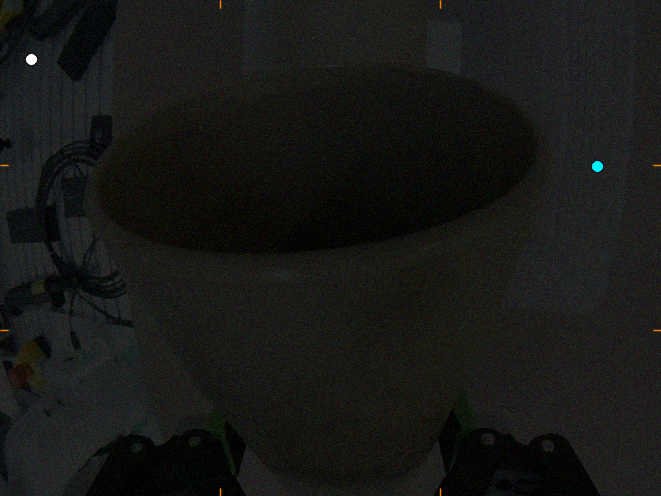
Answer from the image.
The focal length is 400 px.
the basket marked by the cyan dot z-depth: 20 cm.
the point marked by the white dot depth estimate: 48 cm.
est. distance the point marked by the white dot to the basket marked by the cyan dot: 77 cm.
